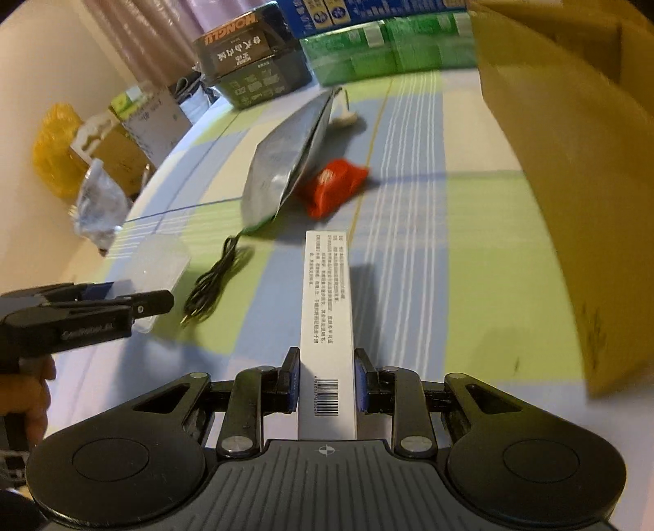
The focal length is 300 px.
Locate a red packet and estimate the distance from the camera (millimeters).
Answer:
(333, 186), 256 millimeters

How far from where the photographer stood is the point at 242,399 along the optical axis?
0.250ft

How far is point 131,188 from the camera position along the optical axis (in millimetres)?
1041

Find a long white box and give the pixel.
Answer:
[327,327]

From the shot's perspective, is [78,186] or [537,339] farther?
[78,186]

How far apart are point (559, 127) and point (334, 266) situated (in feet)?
0.480

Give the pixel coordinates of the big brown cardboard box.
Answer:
(572, 184)

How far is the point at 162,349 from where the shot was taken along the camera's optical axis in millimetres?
246

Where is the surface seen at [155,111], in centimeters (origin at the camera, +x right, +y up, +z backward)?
(-70.8, 71.2, -98.4)

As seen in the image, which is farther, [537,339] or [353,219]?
[353,219]

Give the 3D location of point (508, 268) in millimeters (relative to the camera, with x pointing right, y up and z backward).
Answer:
(120, 9, -176)

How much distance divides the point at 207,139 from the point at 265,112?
120mm

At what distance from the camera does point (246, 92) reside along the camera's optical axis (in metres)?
0.456

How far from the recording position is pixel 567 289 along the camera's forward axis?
0.479 ft

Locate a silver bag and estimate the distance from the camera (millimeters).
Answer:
(286, 163), 248 millimeters

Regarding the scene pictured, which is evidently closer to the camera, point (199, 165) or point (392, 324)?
point (392, 324)

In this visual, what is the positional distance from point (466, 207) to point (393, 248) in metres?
0.068

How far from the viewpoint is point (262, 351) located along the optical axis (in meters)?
0.210

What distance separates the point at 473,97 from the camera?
28.7 centimetres

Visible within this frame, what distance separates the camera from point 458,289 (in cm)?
18.3

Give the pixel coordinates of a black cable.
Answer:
(217, 278)

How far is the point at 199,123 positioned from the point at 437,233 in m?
0.576
